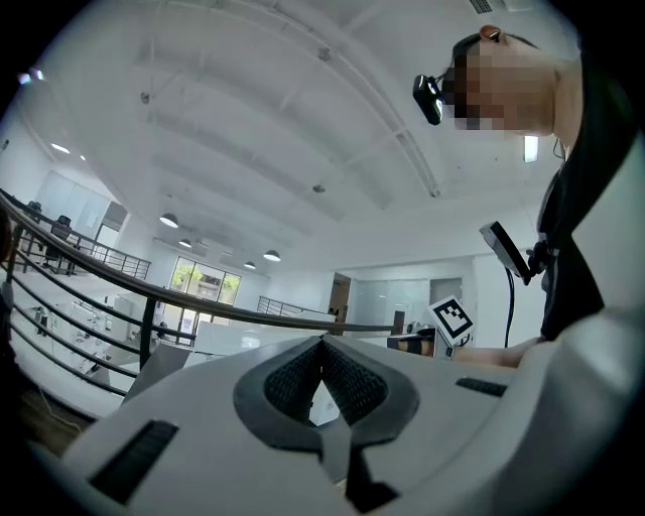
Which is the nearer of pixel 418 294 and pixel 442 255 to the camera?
pixel 442 255

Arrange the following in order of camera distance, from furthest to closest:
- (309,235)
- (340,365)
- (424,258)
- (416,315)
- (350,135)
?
(309,235) → (416,315) → (424,258) → (350,135) → (340,365)

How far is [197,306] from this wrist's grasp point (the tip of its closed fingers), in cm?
137.0

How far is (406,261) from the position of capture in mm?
2921

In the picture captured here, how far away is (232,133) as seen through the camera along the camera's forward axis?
2186mm

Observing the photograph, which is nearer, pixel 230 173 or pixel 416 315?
pixel 230 173

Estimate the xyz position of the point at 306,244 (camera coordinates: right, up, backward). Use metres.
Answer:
(-0.567, 0.498, -5.289)

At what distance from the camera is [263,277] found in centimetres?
612.7

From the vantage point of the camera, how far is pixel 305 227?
490.9 cm

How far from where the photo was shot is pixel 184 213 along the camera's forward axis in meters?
4.148

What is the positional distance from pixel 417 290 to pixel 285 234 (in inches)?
186.67

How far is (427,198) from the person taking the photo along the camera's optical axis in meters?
2.846

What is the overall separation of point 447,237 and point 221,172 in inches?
206.29

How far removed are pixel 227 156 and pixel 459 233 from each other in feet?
16.119

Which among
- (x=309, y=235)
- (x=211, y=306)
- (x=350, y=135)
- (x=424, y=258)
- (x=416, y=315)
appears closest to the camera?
(x=211, y=306)

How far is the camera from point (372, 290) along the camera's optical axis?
5.197m

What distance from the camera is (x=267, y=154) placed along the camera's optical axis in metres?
2.687

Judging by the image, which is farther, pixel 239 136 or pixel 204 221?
pixel 204 221

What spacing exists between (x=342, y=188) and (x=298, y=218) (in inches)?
67.22

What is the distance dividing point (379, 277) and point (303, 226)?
311.4 cm

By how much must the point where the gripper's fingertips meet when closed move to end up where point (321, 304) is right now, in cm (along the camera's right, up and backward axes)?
(-4.1, -139.9, -453.5)

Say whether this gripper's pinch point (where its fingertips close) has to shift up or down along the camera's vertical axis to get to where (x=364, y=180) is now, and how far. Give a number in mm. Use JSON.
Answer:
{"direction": "up", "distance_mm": 1704}

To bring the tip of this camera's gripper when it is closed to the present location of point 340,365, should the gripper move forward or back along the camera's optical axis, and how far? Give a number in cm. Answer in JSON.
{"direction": "back", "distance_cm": 3.1}

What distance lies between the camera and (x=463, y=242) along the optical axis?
2.220m

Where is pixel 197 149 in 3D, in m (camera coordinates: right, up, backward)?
(-2.796, 2.424, -2.363)

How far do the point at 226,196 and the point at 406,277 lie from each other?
594.9cm

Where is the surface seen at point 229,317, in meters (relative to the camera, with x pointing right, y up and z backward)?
(-0.795, -0.505, -1.127)
